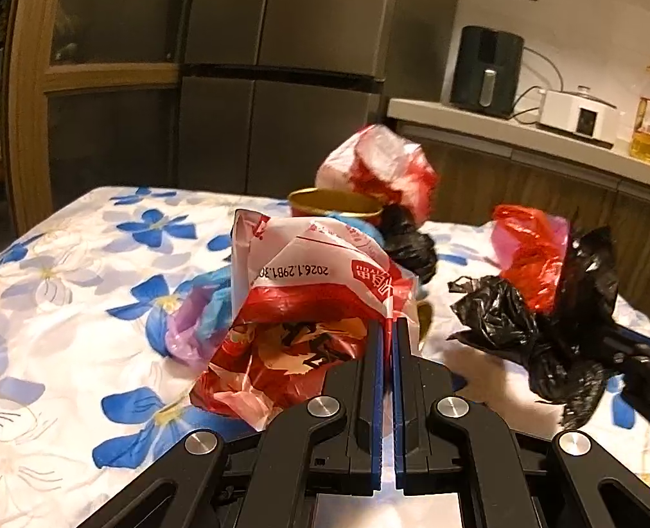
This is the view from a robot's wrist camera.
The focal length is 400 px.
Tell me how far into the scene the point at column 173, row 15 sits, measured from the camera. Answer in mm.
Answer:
Looks like 1092 millimeters.
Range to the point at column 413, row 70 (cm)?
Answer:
The point at column 413, row 70 sits about 103.9 centimeters away.
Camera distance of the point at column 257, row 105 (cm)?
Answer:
Estimated at 101.8 centimeters.
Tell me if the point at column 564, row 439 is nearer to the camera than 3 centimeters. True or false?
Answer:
false
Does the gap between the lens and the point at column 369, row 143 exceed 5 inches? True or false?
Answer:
true
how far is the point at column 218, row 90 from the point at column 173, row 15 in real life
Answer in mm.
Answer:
They're about 396 millimeters apart.
